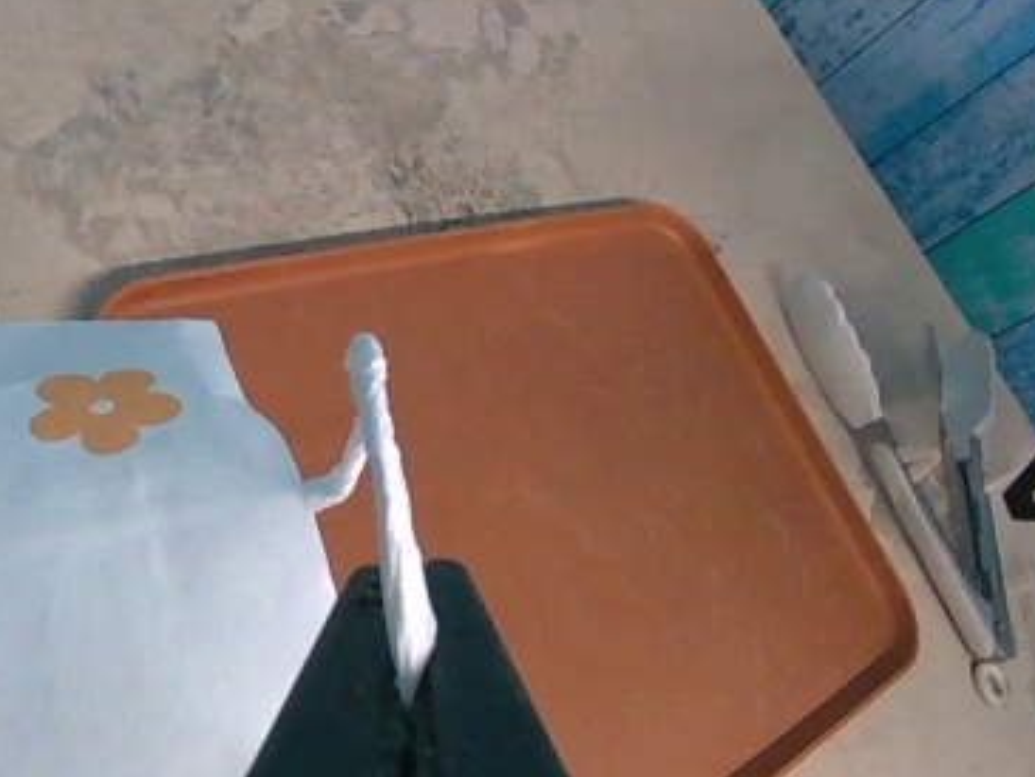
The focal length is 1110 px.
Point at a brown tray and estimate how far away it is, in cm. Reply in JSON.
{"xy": [611, 449], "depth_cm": 51.8}
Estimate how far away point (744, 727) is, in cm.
47.4
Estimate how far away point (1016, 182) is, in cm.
80.8
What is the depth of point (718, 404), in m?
0.578
